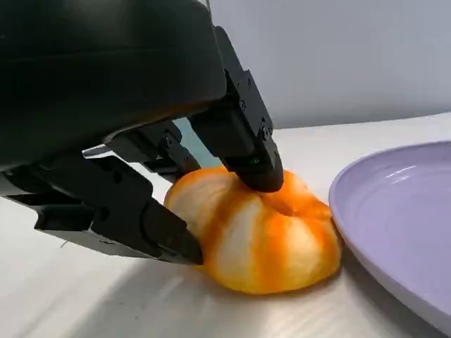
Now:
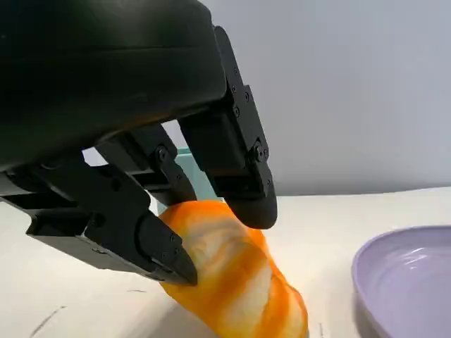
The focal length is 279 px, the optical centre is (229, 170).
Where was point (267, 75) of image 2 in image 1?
out of view
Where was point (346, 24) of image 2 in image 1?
out of view
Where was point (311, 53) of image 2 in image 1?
out of view
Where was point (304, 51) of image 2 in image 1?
out of view
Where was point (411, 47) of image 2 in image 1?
out of view
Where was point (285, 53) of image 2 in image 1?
out of view
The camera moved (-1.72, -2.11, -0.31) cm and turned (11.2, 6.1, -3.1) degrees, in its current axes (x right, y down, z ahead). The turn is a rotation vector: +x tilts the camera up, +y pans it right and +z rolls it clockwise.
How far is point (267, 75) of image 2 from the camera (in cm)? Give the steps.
Same point in image 1: out of view, so can't triangulate
Estimated depth: about 45.2 cm
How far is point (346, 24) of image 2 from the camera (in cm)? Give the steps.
Same point in image 1: out of view, so can't triangulate
Estimated depth: about 40.8 cm
